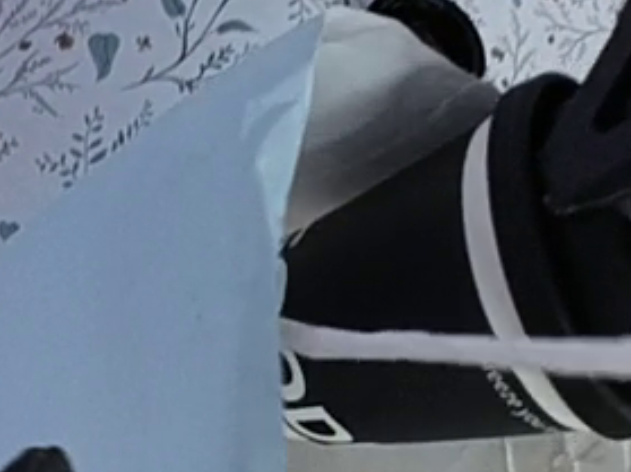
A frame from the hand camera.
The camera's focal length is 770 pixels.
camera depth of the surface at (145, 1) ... 46.6 centimeters
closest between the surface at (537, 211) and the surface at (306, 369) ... The surface at (537, 211)
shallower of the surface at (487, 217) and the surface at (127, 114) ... The surface at (487, 217)
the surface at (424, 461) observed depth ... 42.4 centimeters
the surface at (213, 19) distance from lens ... 47.9 centimeters
